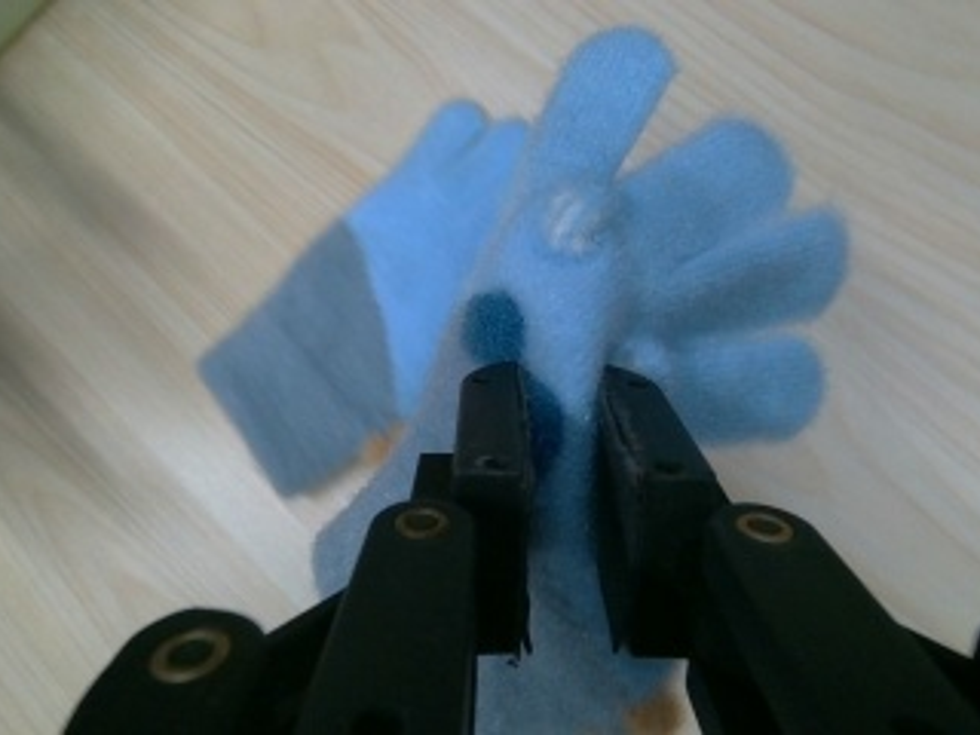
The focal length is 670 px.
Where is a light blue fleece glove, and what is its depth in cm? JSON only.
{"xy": [316, 372], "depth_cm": 20.3}
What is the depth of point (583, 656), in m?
0.088
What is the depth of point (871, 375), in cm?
19.3
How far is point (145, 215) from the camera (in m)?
0.239
